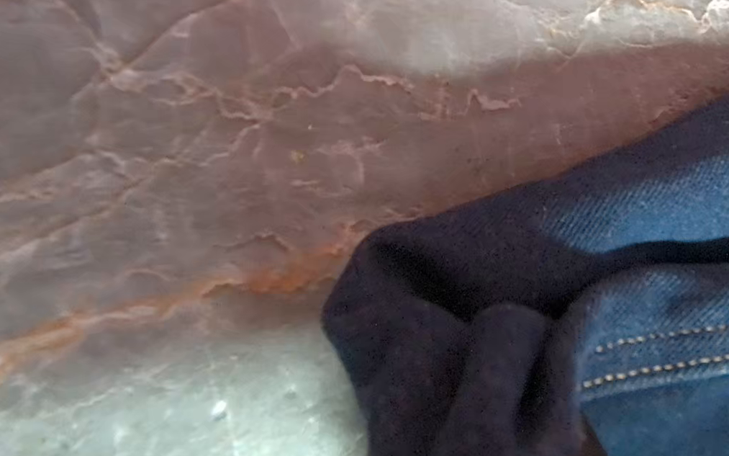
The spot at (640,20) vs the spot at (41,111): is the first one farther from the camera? Yes.
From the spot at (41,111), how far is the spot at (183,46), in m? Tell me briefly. It comes to 0.028 m.
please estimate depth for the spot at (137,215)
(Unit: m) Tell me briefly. I'd say 0.120 m.
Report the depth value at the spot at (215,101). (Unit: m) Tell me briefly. Its depth is about 0.119 m.
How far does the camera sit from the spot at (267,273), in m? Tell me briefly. Roughly 0.126 m from the viewpoint.
